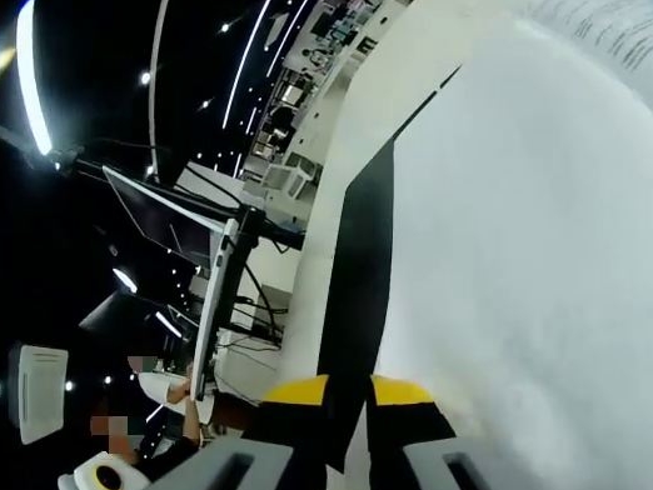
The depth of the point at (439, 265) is 13.5 cm.
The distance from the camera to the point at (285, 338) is 38.4 cm.
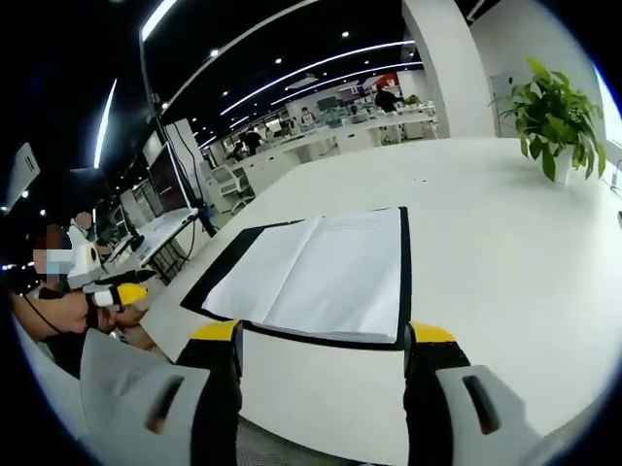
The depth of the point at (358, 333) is 21.3 cm.
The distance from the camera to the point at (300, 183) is 83.8 cm.
